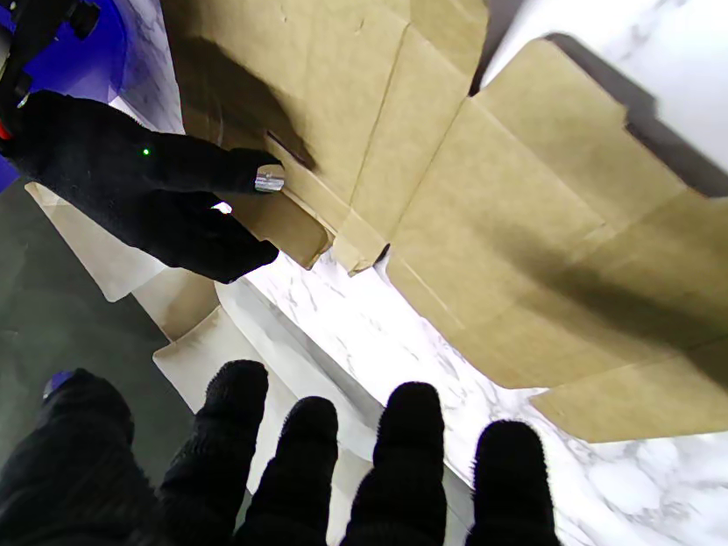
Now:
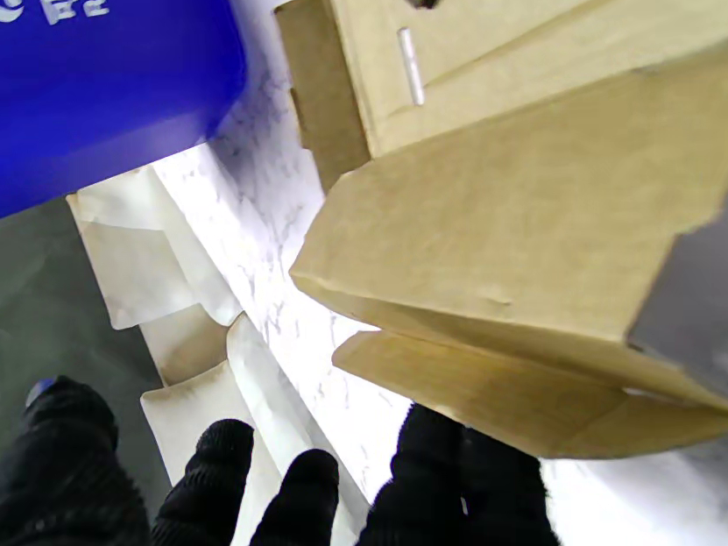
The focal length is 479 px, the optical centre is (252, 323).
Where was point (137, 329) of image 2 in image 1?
[130, 296]
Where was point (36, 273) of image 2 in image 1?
[22, 268]
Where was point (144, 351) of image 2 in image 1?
[143, 314]
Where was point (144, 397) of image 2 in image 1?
[155, 356]
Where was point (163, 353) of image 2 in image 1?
[160, 312]
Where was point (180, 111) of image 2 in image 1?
[73, 80]
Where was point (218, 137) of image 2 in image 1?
[126, 88]
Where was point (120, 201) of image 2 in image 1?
hidden
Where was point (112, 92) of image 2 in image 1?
hidden
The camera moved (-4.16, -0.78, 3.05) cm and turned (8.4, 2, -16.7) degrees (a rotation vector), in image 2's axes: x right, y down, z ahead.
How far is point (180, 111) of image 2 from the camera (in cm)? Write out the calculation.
Match in image 1: (73, 80)
Lens distortion: small
Without the rotation = (73, 80) rotated by (-8.4, -2, 16.7) degrees = (130, 120)
Shift in x = 130 - 180 = -50 px
Pixels from centre = 130 - 252 = -122 px
Depth = (focal length · move right - pixels from centre · move ahead) / shift = (479 · (-4.16) - (-122) · 3.05) / (-50) = (-1992.64 - (-372.1)) / (-50) = -1620.54 / (-50) = 32.4 cm
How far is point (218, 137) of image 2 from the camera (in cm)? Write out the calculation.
Match in image 1: (126, 88)
Lens distortion: small
Without the rotation = (126, 88) rotated by (-8.4, -2, 16.7) degrees = (176, 141)
Shift in x = 176 - 218 = -42 px
Pixels from centre = 176 - 252 = -76 px
Depth = (focal length · move right - pixels from centre · move ahead) / shift = (479 · (-4.16) - (-76) · 3.05) / (-42) = (-1992.64 - (-231.8)) / (-42) = -1760.84 / (-42) = 41.9 cm
